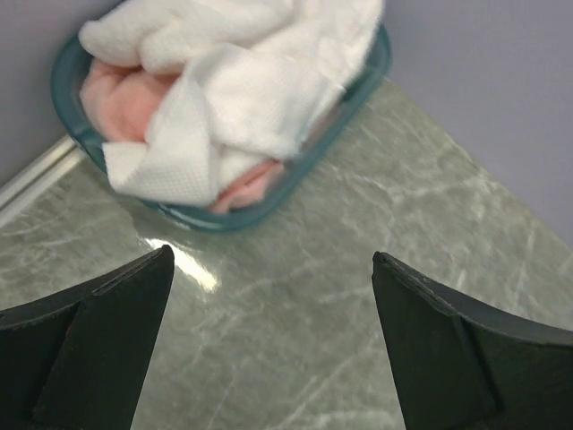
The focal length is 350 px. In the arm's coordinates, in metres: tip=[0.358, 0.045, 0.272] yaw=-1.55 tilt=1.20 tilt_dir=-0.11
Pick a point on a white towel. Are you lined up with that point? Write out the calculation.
White towel: at (267, 64)
Going straight down, the gripper lands at: (204, 296)
Offset right in the picture ≈ 0.029 m
Offset up in the picture ≈ 0.213 m
Picture right, in the arm's axes = (cos(yaw), sin(yaw)) = (cos(-1.55), sin(-1.55)) = (0.021, -1.000)
Picture up, in the arm's axes = (-sin(yaw), cos(yaw)) = (1.000, 0.021)
Move = offset right * picture right + offset up * picture up = 0.029 * (0.021, -1.000) + 0.213 * (1.000, 0.021) = (0.214, -0.025) m
Goal = tip + move = (0.358, 0.045) + (0.214, -0.025) = (0.572, 0.020) m
Distance to move = sqrt(0.214^2 + (-0.025)^2) = 0.215 m
Lined up (within 0.02 m)? 0.215 >= 0.02, so no
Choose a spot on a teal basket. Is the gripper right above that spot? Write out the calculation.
Teal basket: at (70, 71)
Going straight down, the gripper lands at: (204, 296)
Offset right in the picture ≈ -0.147 m
Offset up in the picture ≈ 0.192 m
Picture right, in the arm's axes = (cos(yaw), sin(yaw)) = (cos(-1.55), sin(-1.55)) = (0.021, -1.000)
Picture up, in the arm's axes = (-sin(yaw), cos(yaw)) = (1.000, 0.021)
Move = offset right * picture right + offset up * picture up = -0.147 * (0.021, -1.000) + 0.192 * (1.000, 0.021) = (0.189, 0.151) m
Goal = tip + move = (0.358, 0.045) + (0.189, 0.151) = (0.547, 0.196) m
Distance to move = sqrt(0.189^2 + 0.151^2) = 0.242 m
Lined up (within 0.02 m)? 0.242 >= 0.02, so no
